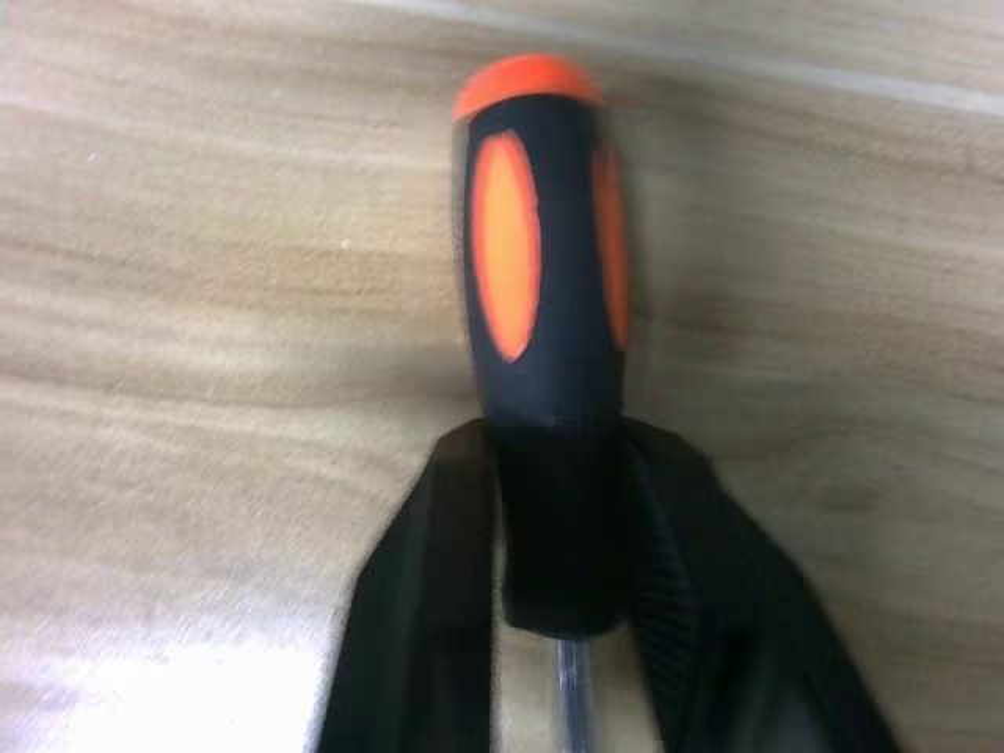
**Question:** How wide should I open the fingers to get around the orange-and-black handle?
**Answer:** 2.2 cm.

**Question:** The orange-and-black handle, length end to end?
**Answer:** 8.5 cm.

**Question:** How far away does the orange-and-black handle sit from the point where this was shot?
**Answer:** 8.5 cm.

